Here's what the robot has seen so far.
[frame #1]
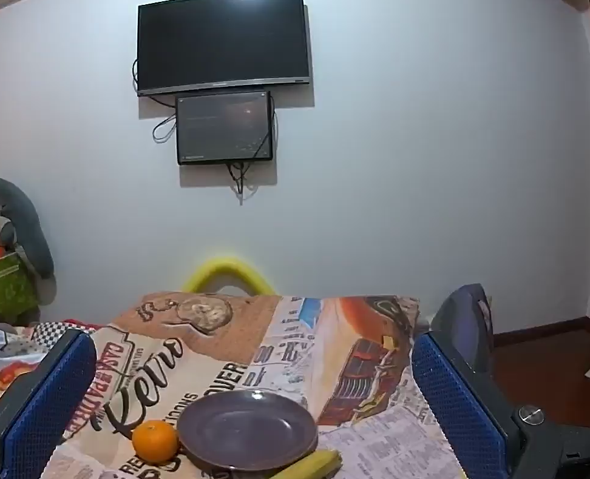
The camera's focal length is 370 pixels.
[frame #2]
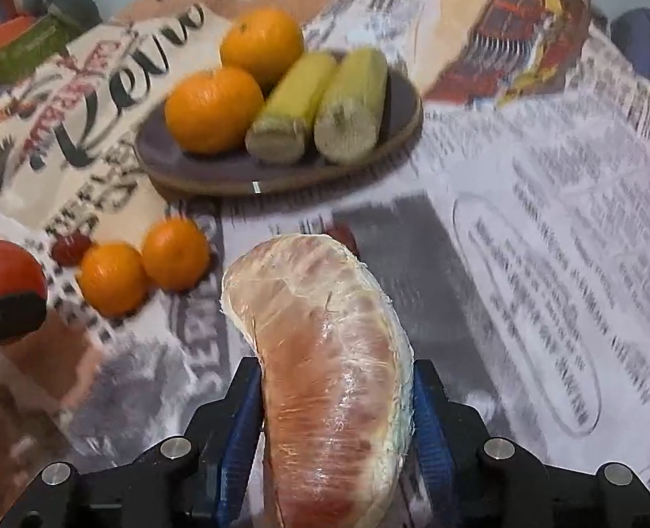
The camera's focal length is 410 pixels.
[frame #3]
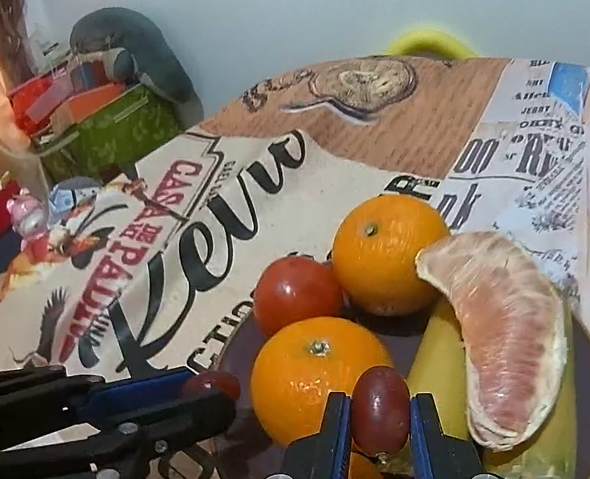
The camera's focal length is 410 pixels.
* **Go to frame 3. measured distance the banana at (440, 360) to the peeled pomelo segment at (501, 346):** 0.04 metres
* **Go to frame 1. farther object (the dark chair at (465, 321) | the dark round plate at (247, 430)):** the dark chair
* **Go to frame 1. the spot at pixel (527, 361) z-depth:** 1.62 metres
